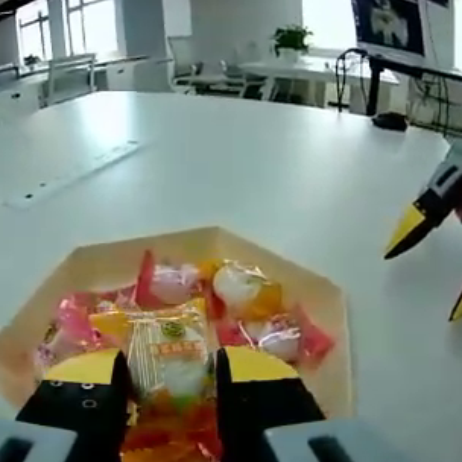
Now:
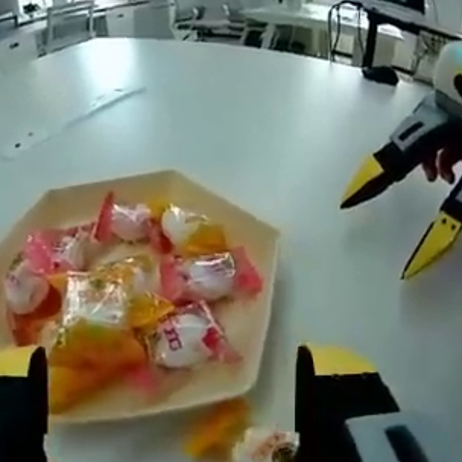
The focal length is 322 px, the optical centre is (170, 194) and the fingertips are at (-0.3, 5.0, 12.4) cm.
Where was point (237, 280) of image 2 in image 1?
[303, 342]
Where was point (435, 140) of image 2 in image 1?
out of view
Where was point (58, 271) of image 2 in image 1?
[100, 341]
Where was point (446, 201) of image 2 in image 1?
out of view
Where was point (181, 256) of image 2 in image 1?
[242, 318]
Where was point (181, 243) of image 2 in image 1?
[242, 305]
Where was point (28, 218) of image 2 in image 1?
[54, 279]
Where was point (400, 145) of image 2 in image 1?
[438, 191]
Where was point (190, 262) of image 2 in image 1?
[254, 324]
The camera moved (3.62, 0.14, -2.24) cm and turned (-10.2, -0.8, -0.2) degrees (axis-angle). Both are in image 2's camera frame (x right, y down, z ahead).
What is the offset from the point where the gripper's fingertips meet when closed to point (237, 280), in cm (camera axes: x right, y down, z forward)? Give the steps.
In image 1: (303, 342)
Lens distortion: too large to triangulate
Estimated depth ≈ 19.5 cm
Right of the camera ≈ 4.2 cm
Down from the camera ≈ 5.4 cm
From the fingertips = (right, down, depth) − fingertips = (4.2, 5.4, 19.5) − (-0.3, 5.0, 12.4) = (4.5, 0.4, 7.1) cm
Between the fingers? no
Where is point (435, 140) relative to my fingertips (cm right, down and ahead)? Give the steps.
In image 1: out of view, so can't triangulate
Estimated depth ≈ 19.2 cm
Right of the camera ≈ 21.5 cm
Down from the camera ≈ -4.4 cm
From the fingertips = (right, down, depth) − fingertips = (21.5, -4.4, 19.2) − (-0.3, 5.0, 12.4) = (21.8, -9.4, 6.8) cm
Between the fingers? no
